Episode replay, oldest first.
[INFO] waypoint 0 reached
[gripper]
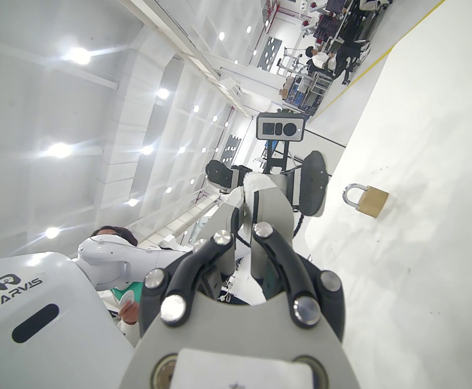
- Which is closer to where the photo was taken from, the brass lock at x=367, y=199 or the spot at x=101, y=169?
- The brass lock at x=367, y=199 is closer.
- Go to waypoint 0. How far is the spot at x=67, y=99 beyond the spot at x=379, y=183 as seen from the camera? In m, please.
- 1.92 meters, approximately.
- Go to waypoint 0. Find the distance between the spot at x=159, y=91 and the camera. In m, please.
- 3.64 meters from the camera.
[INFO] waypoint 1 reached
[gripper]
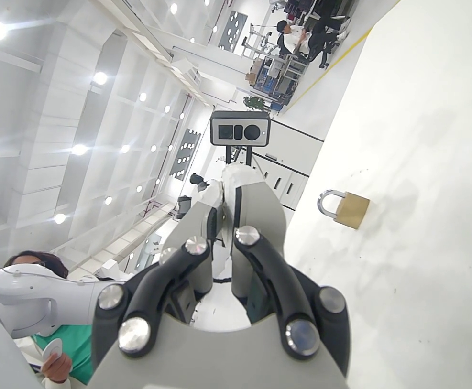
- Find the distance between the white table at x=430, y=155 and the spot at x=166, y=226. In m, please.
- Close to 6.95 meters.
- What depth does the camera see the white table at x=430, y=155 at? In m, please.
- I'd estimate 0.24 meters.
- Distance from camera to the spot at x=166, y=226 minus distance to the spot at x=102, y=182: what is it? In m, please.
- 2.17 meters, approximately.
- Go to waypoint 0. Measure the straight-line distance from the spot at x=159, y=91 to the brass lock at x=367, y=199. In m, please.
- Looks like 4.39 meters.
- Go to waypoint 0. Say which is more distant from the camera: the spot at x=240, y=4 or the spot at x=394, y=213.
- The spot at x=240, y=4 is deeper.
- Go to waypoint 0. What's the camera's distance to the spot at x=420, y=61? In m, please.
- Looks like 0.30 meters.
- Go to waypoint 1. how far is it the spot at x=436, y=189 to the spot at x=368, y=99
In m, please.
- 0.27 meters or so.
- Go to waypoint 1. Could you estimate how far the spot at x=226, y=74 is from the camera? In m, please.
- The spot at x=226, y=74 sits about 5.33 meters away.
